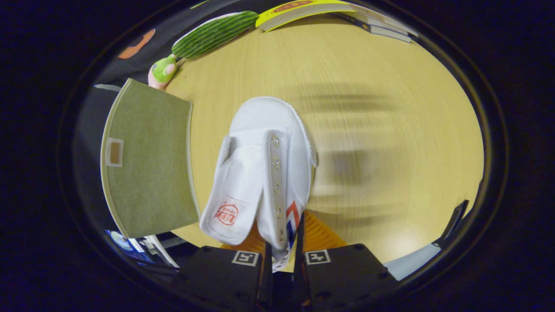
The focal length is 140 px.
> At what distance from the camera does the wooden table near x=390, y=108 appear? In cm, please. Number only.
12.8
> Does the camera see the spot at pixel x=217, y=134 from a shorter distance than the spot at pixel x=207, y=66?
Yes
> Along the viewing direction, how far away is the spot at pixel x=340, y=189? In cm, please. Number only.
14.4
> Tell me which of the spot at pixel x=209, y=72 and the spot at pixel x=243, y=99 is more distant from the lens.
spot at pixel x=209, y=72
